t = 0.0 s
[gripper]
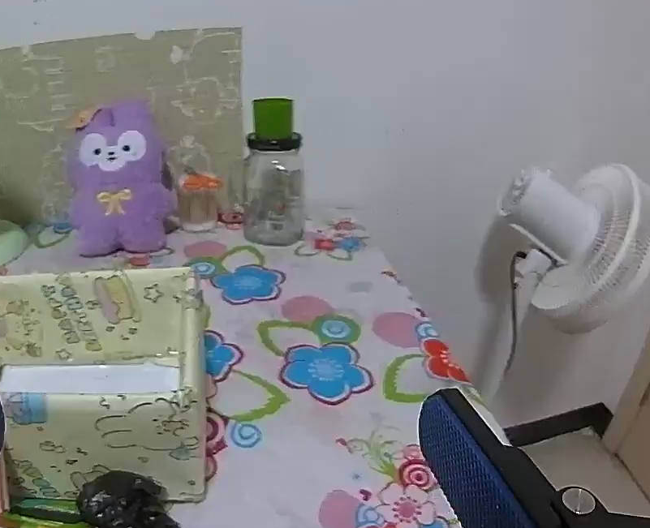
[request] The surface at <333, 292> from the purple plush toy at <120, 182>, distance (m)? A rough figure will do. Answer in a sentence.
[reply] From the surface at <333, 292> to the purple plush toy at <120, 182> it is 0.30 m.
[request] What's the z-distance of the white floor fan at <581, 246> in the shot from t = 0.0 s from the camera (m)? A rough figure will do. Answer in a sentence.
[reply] The white floor fan at <581, 246> in the shot from t = 0.0 s appears at a camera distance of 0.73 m.
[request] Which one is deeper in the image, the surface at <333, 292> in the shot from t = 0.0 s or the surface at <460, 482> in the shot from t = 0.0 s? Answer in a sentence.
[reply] Comparing the surface at <460, 482> in the shot from t = 0.0 s with the surface at <333, 292> in the shot from t = 0.0 s, the object at greater depth is the surface at <333, 292> in the shot from t = 0.0 s.
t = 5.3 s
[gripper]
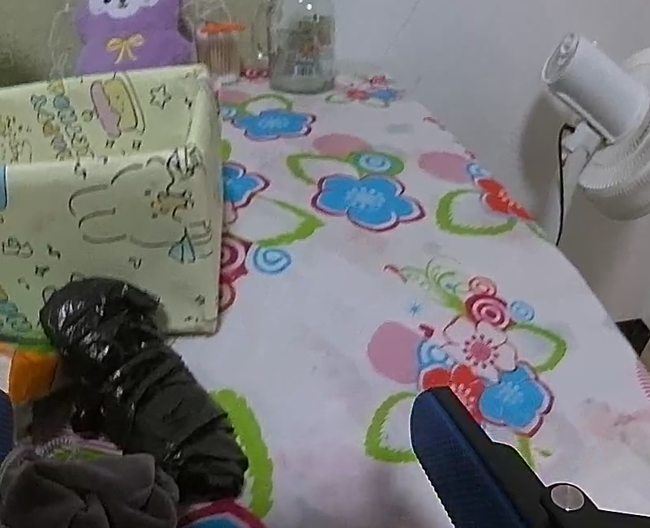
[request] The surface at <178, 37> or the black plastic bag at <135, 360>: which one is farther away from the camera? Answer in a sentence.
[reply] Of the surface at <178, 37> and the black plastic bag at <135, 360>, the one with the larger depth is the surface at <178, 37>.
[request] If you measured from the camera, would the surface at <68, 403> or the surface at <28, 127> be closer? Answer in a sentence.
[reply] In the depth comparison of the surface at <68, 403> and the surface at <28, 127>, the closer one is the surface at <68, 403>.
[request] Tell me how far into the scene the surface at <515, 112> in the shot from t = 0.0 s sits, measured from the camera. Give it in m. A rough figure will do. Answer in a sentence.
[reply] The distance from the camera to the surface at <515, 112> in the shot from t = 0.0 s is 0.83 m.
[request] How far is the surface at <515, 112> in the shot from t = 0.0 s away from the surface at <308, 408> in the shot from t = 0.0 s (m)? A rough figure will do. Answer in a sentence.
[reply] The actual distance between the surface at <515, 112> in the shot from t = 0.0 s and the surface at <308, 408> in the shot from t = 0.0 s is close to 0.68 m.
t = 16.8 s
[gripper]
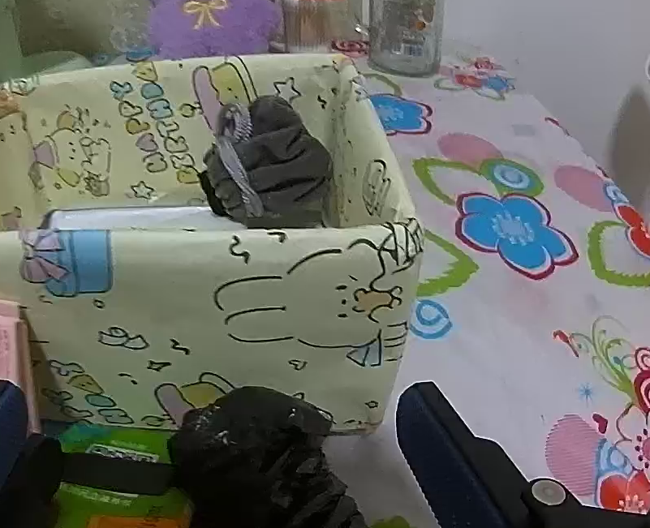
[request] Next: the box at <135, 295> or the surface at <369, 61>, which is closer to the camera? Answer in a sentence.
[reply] Between the box at <135, 295> and the surface at <369, 61>, the lens is nearest to the box at <135, 295>.
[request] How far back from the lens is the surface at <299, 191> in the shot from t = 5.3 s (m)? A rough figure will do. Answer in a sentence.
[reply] The distance from the camera to the surface at <299, 191> in the shot from t = 5.3 s is 0.37 m.
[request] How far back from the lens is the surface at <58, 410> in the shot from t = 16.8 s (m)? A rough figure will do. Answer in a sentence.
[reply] The distance from the camera to the surface at <58, 410> in the shot from t = 16.8 s comes out to 0.17 m.
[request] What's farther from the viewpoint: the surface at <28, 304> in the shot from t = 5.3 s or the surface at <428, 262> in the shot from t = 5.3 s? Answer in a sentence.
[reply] Between the surface at <28, 304> in the shot from t = 5.3 s and the surface at <428, 262> in the shot from t = 5.3 s, the one lying at greater depth is the surface at <428, 262> in the shot from t = 5.3 s.
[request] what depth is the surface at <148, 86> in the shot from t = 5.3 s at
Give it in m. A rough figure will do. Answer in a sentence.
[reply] From the lens, the surface at <148, 86> in the shot from t = 5.3 s is about 0.30 m away.
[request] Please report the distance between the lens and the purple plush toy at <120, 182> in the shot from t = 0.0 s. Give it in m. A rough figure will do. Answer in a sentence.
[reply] Measured from the camera, the purple plush toy at <120, 182> in the shot from t = 0.0 s is 0.60 m away.
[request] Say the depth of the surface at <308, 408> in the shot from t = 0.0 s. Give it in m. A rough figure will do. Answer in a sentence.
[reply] The distance from the camera to the surface at <308, 408> in the shot from t = 0.0 s is 0.39 m.
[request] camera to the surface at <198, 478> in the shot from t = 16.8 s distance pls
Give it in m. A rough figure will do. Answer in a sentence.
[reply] The depth of the surface at <198, 478> in the shot from t = 16.8 s is 0.13 m.
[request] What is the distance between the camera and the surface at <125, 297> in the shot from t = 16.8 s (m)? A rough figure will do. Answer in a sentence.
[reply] The surface at <125, 297> in the shot from t = 16.8 s is at a depth of 0.13 m.
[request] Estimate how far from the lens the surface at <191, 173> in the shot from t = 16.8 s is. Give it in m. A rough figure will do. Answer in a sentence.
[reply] The z-distance from the camera to the surface at <191, 173> in the shot from t = 16.8 s is 0.27 m.
